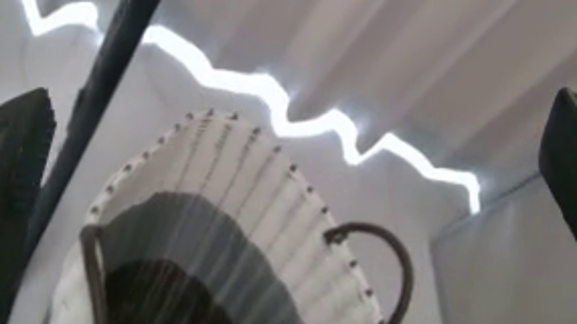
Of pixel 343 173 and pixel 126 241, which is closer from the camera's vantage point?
pixel 126 241

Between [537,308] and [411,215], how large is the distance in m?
0.404

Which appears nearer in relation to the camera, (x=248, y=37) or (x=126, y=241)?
(x=126, y=241)

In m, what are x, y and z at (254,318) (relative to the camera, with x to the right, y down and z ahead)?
(-0.051, 0.222, 0.949)

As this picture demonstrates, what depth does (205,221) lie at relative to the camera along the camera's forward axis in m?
0.938

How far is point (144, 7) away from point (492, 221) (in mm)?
1112

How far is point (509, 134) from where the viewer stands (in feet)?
5.208

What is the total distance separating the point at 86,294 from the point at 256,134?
0.306 metres

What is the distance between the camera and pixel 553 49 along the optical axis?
137.5 cm

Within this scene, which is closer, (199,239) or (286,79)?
(199,239)

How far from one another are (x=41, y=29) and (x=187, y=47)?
0.315m

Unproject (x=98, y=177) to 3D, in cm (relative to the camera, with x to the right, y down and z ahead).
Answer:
(-35.5, 2.7, 121.0)

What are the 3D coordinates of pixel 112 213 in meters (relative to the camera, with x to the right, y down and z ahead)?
(-0.201, 0.058, 0.741)

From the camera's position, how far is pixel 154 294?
3.374 ft

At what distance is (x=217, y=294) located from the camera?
0.989m

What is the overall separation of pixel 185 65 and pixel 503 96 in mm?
713

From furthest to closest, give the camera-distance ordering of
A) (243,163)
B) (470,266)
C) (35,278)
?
(470,266) → (35,278) → (243,163)

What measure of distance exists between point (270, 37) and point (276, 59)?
68 millimetres

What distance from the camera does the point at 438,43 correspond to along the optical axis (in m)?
1.376

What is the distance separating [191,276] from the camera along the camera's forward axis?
3.312 feet

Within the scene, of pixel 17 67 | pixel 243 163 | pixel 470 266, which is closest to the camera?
pixel 243 163

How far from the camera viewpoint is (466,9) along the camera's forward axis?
130.4 centimetres

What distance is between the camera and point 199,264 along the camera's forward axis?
0.990 meters
